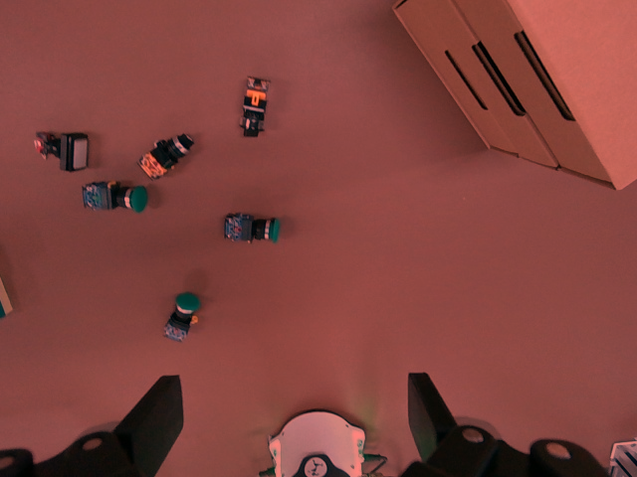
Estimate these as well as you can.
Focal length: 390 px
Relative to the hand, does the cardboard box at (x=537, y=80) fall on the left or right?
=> right
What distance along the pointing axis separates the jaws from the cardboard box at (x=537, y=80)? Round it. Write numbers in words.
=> seventeen centimetres
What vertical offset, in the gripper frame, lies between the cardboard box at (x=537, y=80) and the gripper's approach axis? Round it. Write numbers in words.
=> seventeen centimetres up
